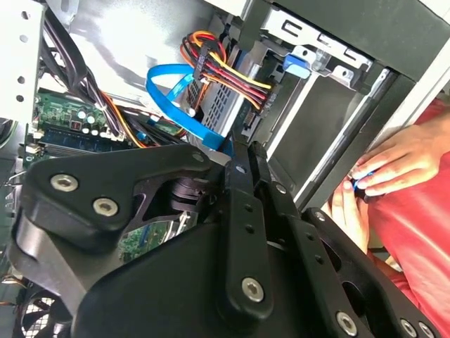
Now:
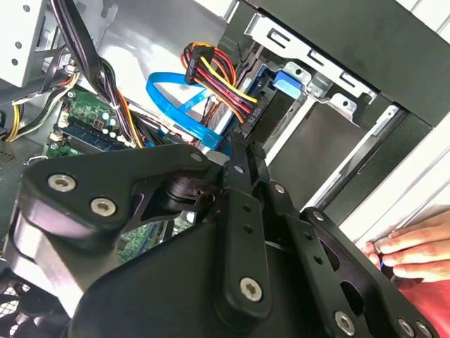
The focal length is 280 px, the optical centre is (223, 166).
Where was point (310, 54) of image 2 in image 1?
[319, 38]
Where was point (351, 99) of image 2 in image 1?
[349, 69]
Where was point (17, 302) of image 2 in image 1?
[47, 316]
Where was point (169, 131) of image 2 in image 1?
[160, 118]
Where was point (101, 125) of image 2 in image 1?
[79, 125]
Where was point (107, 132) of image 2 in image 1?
[87, 130]
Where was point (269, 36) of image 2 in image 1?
[283, 27]
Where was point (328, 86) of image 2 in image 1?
[326, 59]
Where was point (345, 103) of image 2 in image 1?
[344, 73]
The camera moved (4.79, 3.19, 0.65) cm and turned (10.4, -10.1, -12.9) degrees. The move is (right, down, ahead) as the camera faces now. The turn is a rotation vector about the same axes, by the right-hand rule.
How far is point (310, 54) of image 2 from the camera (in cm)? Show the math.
Same point in image 1: (319, 38)
Lens distortion: small
Corrected for the turn = (319, 38) rotated by (-10.4, 10.1, 12.9) degrees = (392, 117)
Shift in x = 392 - 310 = 82 px
Pixels from centre = 392 - 223 = 169 px
Depth = (focal length * move right - pixels from centre * move ahead) / shift = (280 * 4.79 - 169 * 0.65) / 82 = (1341.2 - 109.85) / 82 = 1231.35 / 82 = 15.0 cm
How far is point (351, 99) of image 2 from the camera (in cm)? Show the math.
Same point in image 1: (349, 69)
Lens distortion: small
Corrected for the turn = (349, 69) rotated by (-10.4, 10.1, 12.9) degrees = (422, 153)
Shift in x = 422 - 351 = 71 px
Pixels from centre = 422 - 223 = 199 px
Depth = (focal length * move right - pixels from centre * move ahead) / shift = (280 * 4.79 - 199 * 0.65) / 71 = (1341.2 - 129.35) / 71 = 1211.85 / 71 = 17.1 cm
